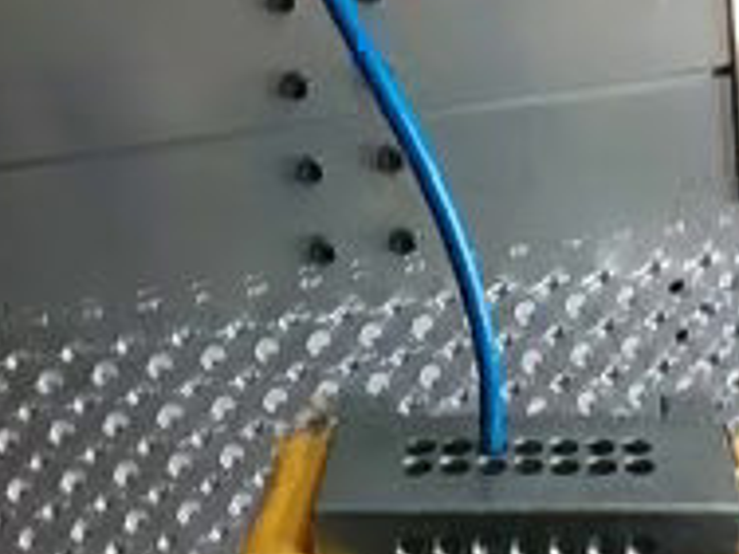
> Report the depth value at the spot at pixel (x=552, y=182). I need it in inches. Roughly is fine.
Its depth is about 17 inches.
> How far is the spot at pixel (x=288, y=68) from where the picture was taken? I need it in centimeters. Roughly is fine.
About 43 centimeters.
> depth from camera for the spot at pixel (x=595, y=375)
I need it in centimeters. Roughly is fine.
Around 45 centimeters.
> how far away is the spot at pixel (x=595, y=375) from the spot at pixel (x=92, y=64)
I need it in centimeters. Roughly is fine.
~22 centimeters
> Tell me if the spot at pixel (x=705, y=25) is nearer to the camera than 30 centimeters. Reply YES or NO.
NO
